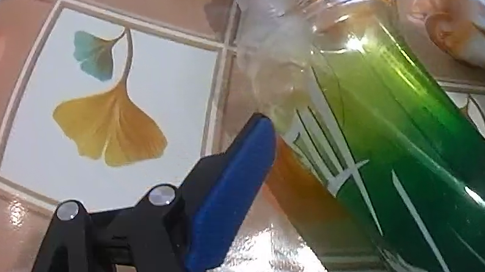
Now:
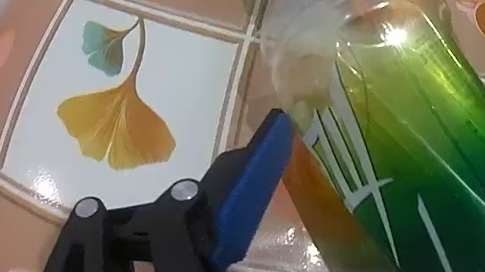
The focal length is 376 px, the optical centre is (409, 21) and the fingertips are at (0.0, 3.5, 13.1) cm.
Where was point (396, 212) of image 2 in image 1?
[374, 188]
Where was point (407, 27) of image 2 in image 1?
[368, 36]
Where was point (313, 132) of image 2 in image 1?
[294, 130]
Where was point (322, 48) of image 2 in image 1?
[296, 56]
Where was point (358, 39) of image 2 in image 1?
[327, 46]
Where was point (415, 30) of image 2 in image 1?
[375, 38]
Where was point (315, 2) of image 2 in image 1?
[284, 17]
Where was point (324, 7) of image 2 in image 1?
[293, 20]
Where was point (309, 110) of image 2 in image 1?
[289, 111]
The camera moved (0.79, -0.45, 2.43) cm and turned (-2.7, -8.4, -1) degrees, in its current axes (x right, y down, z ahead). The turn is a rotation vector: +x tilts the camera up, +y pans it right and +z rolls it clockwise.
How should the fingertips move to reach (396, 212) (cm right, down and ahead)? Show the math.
In image 1: (374, 188)
Lens distortion: too large to triangulate
Depth by eye: about 9.3 cm
Right of the camera: about -0.4 cm
Down from the camera: about 5.2 cm
Offset = (right, down, depth) - fingertips = (-0.4, 5.2, 9.3) - (0.0, 3.5, 13.1) = (-0.4, 1.7, -3.8) cm
Between the fingers? maybe
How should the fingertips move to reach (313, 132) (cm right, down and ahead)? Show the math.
In image 1: (294, 130)
Lens distortion: noticeable, but triangulation still works here
With the camera's turn undone = (294, 130) rotated by (2.7, 8.4, 1) degrees = (351, 106)
Parallax in x = 351 - 313 = 38 px
Pixels from centre = 351 - 409 = -58 px
Depth = (focal length * move right - pixels from centre * move ahead) / parallax = (376 * 0.79 - (-58) * 2.43) / 38 = (297.04 - (-140.94)) / 38 = 437.98 / 38 = 11.5 cm
Right of the camera: about -3.1 cm
Down from the camera: about 3.6 cm
Offset = (right, down, depth) - fingertips = (-3.1, 3.6, 11.5) - (0.0, 3.5, 13.1) = (-3.1, 0.1, -1.6) cm
Between the fingers? maybe
